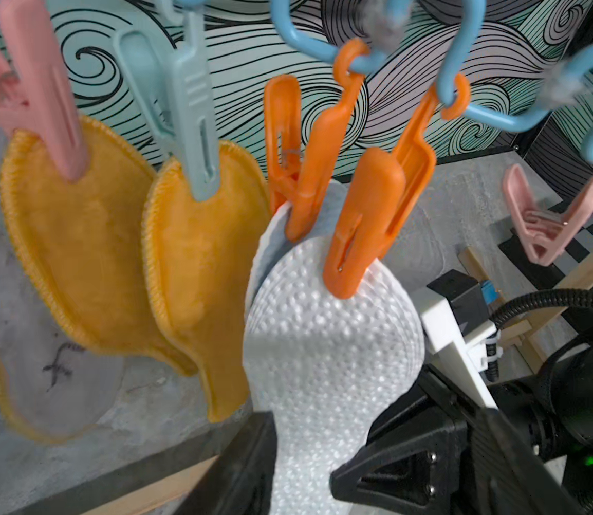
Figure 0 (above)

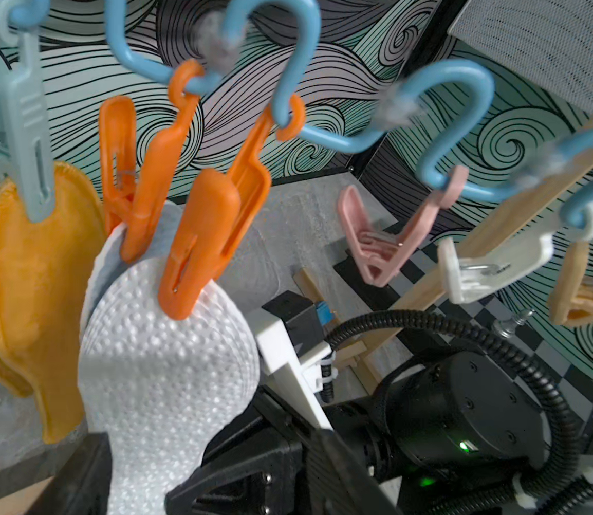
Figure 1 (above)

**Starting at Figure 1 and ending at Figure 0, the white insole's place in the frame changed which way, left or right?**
right

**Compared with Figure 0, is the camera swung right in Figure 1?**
yes

